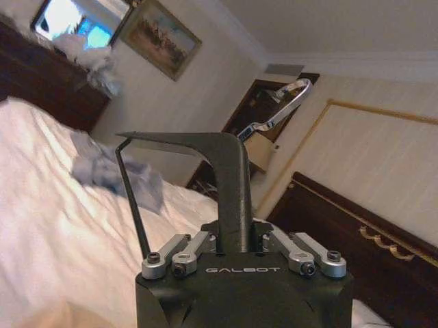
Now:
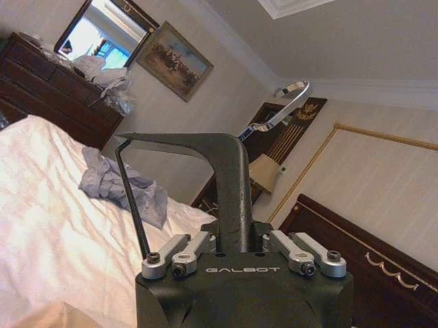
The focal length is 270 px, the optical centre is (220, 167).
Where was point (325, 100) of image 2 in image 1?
[318, 76]
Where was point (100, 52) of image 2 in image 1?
[80, 30]
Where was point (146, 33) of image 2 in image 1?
[129, 8]
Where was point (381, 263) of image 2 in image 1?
[375, 236]
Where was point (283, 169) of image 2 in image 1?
[277, 147]
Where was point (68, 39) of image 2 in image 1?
[44, 17]
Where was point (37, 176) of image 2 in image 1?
[25, 166]
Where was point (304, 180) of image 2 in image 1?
[298, 157]
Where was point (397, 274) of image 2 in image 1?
[391, 246]
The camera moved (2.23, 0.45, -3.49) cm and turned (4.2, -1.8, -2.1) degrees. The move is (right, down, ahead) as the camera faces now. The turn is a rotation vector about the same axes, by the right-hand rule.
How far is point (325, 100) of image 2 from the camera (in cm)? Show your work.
In image 1: (318, 76)
Lens distortion: small
Corrected for the turn = (318, 76) rotated by (-4.2, 1.8, 2.1) degrees = (328, 100)
Disparity in x = 328 − 325 = 3 px, too small to triangulate
Estimated depth ≈ 307.2 cm
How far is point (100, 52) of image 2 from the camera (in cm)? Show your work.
In image 1: (80, 30)
Lens distortion: small
Corrected for the turn = (80, 30) rotated by (-4.2, 1.8, 2.1) degrees = (100, 51)
Disparity in y = 51 − 52 = -1 px, too small to triangulate
Estimated depth ≈ 305.4 cm
